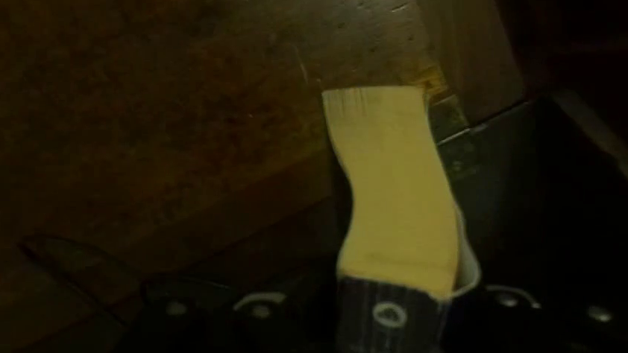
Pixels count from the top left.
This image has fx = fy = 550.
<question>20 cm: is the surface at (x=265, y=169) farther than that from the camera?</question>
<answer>yes</answer>
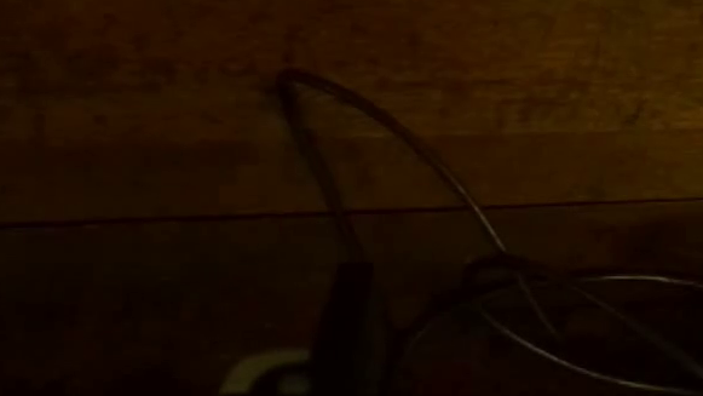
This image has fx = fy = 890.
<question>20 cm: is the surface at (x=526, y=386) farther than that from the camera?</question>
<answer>yes</answer>
